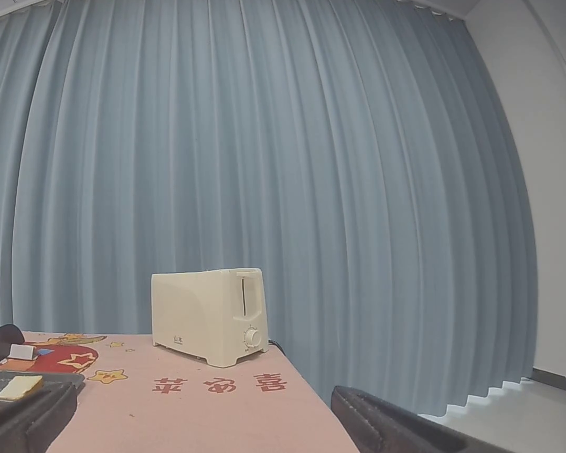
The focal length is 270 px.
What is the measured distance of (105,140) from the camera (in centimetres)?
108.7

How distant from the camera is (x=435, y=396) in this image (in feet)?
4.262

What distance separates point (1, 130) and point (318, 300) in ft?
6.218

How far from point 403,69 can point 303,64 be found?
647mm

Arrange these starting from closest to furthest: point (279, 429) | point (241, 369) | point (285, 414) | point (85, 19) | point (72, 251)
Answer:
point (279, 429) → point (285, 414) → point (241, 369) → point (72, 251) → point (85, 19)

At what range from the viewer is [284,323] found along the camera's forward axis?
1164 millimetres

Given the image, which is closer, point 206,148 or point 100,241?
point 100,241

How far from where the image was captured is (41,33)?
1.089 meters

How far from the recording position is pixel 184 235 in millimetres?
1111

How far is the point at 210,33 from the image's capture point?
1.319 meters

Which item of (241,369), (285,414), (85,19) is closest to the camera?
(285,414)

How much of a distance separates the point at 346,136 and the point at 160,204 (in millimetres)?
963

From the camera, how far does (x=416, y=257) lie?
1369 mm

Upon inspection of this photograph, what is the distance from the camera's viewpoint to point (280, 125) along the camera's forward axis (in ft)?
4.279

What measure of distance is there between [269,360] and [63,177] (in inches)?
48.87

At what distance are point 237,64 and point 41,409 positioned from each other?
1.565 meters

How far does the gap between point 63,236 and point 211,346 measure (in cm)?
105.5

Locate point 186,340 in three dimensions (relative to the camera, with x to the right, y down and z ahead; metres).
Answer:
(-0.162, 0.201, 0.430)

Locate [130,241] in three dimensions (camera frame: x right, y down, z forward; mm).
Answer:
(-639, 54, 1031)

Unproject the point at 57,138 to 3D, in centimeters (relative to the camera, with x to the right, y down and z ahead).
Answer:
(-105.7, -47.2, 100.9)

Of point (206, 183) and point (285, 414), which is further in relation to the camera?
point (206, 183)

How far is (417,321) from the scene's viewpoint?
4.336ft

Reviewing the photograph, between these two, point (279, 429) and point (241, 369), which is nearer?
point (279, 429)
